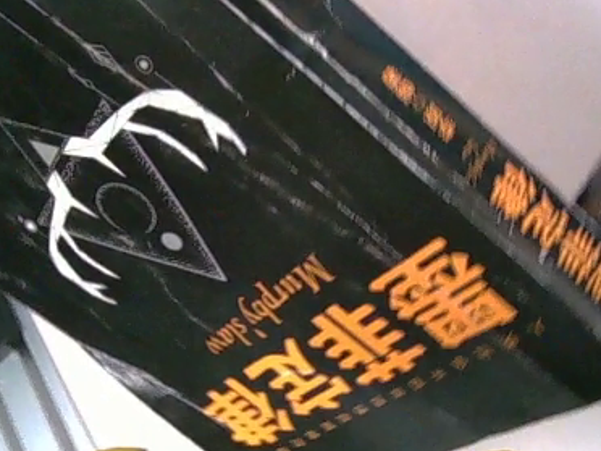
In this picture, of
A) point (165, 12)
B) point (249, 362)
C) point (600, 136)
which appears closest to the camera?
point (165, 12)

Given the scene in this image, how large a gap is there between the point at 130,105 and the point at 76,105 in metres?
0.014

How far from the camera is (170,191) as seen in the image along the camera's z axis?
5.97 inches

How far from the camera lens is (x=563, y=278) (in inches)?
5.38

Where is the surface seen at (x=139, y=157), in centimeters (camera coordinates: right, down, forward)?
(-3.7, -1.6, 14.8)

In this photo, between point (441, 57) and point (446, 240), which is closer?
point (446, 240)

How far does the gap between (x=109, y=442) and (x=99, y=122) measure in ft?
0.793

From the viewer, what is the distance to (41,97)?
0.146 metres

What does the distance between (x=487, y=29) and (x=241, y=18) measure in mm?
248

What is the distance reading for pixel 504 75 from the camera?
32.2 cm

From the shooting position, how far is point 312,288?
6.16 inches

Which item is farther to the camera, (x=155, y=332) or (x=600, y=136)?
(x=600, y=136)

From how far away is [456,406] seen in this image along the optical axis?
16.7 centimetres

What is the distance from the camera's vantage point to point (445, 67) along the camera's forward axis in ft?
1.106

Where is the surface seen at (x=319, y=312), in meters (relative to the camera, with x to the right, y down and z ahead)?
(0.005, 0.022, 0.161)

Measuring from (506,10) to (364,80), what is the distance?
0.246m

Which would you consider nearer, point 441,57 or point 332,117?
point 332,117

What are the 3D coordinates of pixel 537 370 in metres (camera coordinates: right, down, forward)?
(0.057, 0.035, 0.151)

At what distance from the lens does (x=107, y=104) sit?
142 mm

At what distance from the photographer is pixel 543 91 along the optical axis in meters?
0.311

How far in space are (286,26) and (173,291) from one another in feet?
0.267

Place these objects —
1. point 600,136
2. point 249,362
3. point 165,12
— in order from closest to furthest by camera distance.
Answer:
1. point 165,12
2. point 249,362
3. point 600,136

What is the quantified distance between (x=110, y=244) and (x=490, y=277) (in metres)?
0.097
